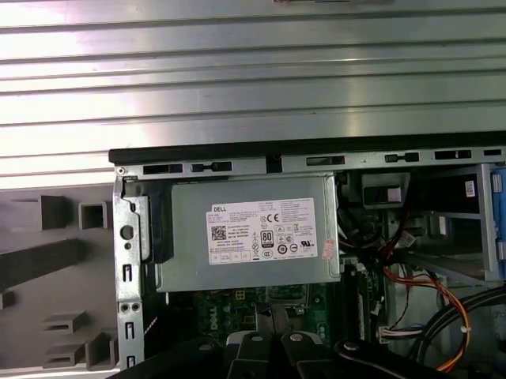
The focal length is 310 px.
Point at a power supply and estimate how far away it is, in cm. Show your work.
Position in the image: (253, 234)
Edges: (173, 237), (336, 227)
Size in the image = sqrt((336 - 173)^2 + (237 - 227)^2) = 163 px
True size: about 11.6 cm
Distance = focal length * true size / size in the image = 310 * 11.6 / 163 = 22.1 cm
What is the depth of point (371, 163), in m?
0.217
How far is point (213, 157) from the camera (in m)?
0.214
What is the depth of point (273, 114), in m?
0.388
